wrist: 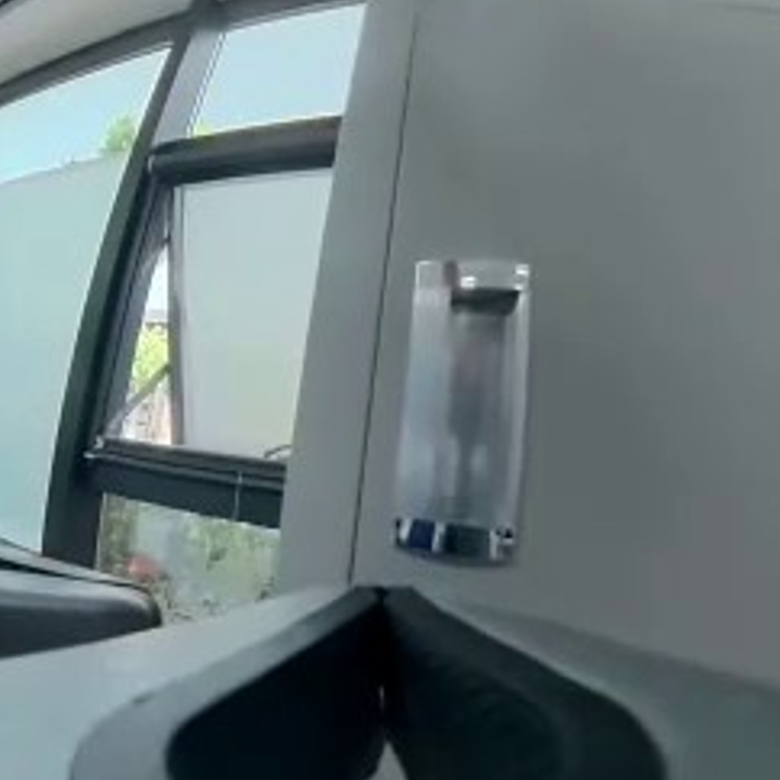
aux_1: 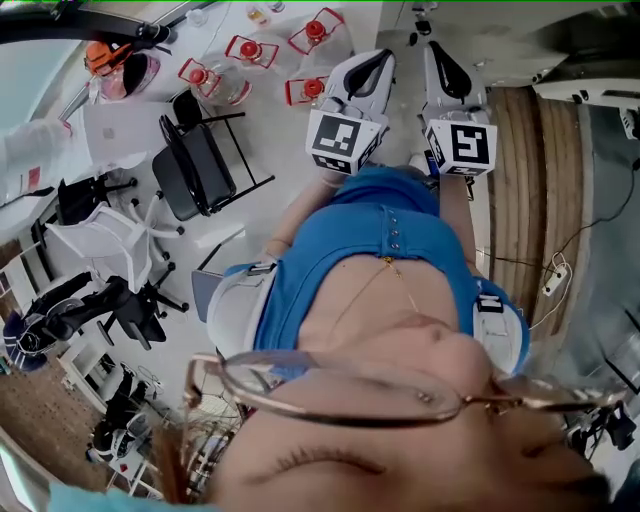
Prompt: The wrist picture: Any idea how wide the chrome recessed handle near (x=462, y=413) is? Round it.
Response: approximately 4 cm

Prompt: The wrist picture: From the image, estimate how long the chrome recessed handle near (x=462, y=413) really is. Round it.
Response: approximately 11 cm

